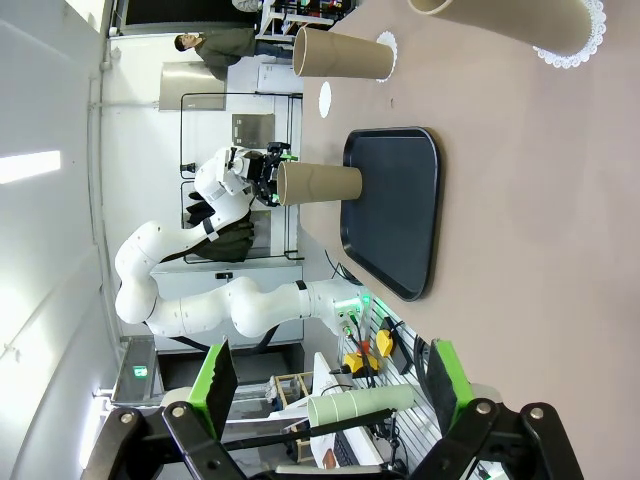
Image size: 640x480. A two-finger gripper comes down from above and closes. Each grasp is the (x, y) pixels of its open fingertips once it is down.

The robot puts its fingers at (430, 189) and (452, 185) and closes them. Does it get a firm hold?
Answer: Yes

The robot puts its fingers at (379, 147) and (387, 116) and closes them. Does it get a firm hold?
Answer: No

